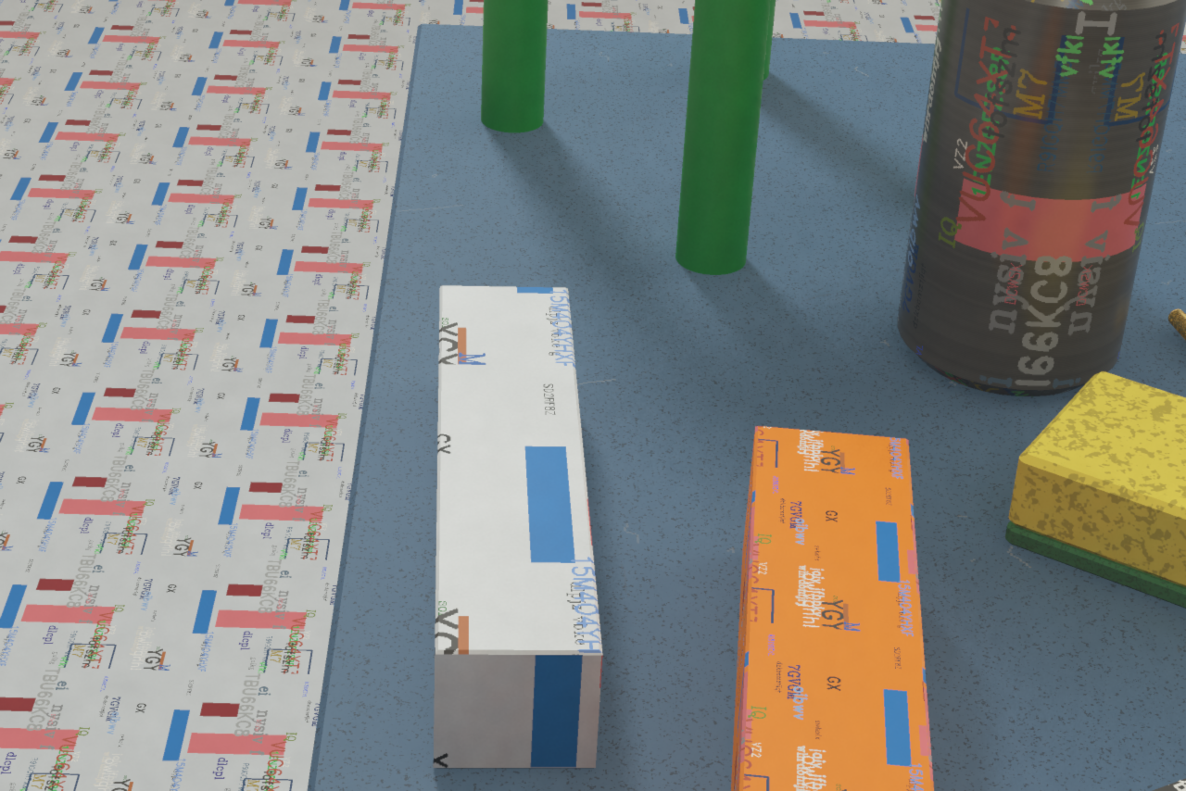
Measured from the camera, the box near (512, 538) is 551 mm away.
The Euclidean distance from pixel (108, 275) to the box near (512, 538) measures 2115 mm.
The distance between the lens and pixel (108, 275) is 2582 mm.
